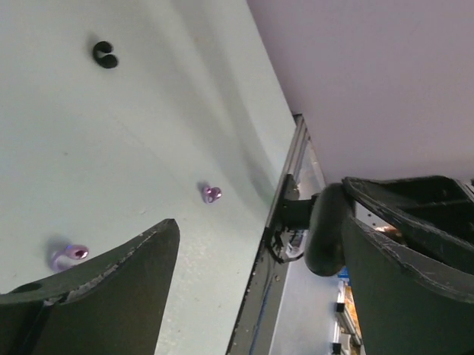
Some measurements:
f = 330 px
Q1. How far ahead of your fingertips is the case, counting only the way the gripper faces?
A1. Close to 1.8 cm.

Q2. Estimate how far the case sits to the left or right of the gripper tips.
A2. From here, 3.7 cm right.

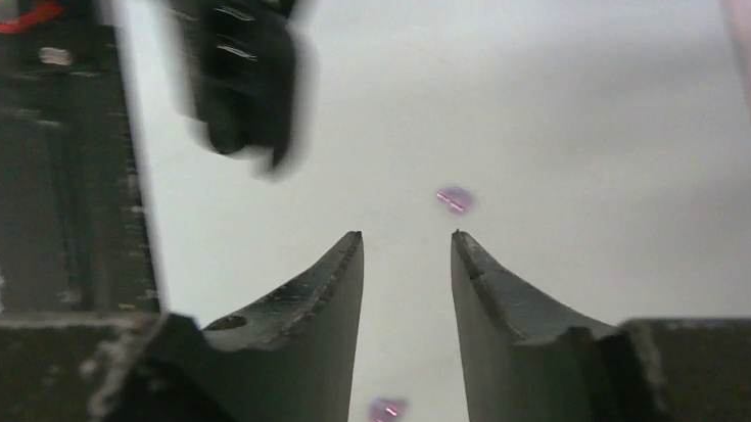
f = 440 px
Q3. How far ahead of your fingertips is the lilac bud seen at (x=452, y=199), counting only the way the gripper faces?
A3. Close to 19.9 cm.

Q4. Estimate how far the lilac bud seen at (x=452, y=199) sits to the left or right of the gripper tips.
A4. From here, 4.6 cm right.

